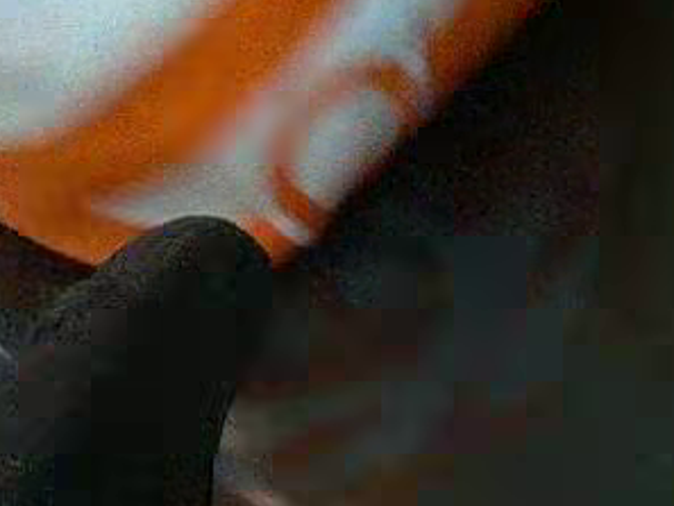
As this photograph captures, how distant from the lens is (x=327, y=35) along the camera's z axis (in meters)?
0.249

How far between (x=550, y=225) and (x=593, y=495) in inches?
3.42

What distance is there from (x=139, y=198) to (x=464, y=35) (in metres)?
0.110

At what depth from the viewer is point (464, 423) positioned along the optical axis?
0.849 feet

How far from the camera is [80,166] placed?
251 mm

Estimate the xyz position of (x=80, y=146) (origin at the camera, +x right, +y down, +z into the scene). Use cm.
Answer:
(-6.5, -2.7, 24.5)

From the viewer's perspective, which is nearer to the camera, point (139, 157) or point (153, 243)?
point (153, 243)

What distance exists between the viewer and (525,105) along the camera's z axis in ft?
1.033

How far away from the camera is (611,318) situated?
0.265m

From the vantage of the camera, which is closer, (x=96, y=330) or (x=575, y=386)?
(x=96, y=330)

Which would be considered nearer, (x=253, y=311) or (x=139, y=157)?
(x=253, y=311)

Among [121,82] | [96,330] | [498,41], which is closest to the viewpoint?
[96,330]

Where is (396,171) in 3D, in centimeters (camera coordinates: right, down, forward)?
(2.0, -2.8, 31.1)

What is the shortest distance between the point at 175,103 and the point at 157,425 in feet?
0.572

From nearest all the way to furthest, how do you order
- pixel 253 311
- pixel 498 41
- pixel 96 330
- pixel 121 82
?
pixel 96 330 → pixel 253 311 → pixel 121 82 → pixel 498 41

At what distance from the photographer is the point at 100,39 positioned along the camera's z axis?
0.222 m

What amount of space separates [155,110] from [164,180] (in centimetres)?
2.5

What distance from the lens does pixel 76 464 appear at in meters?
0.068

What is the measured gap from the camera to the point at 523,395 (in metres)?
0.259

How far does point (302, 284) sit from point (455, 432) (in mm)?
70

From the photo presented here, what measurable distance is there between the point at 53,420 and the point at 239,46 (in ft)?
0.597

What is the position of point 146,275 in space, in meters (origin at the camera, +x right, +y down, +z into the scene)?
(-0.016, 0.002, 0.083)

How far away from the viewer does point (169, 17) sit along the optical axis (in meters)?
0.224
